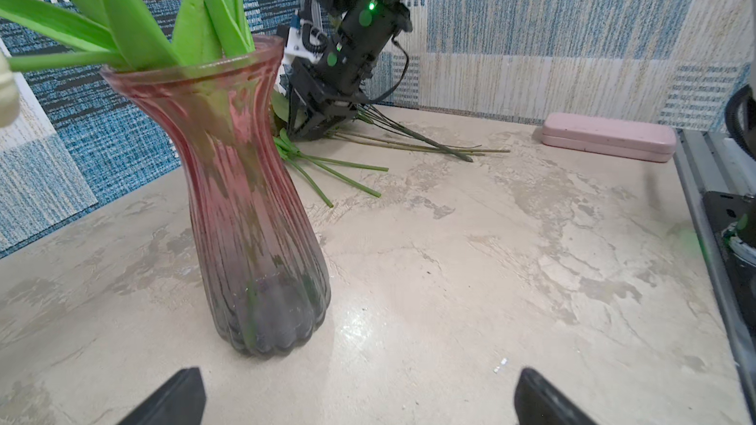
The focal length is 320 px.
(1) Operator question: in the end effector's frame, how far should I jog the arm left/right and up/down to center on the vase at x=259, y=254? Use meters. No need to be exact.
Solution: 0.06 to the left, then 0.04 down
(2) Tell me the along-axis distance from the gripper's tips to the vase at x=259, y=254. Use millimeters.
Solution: 126
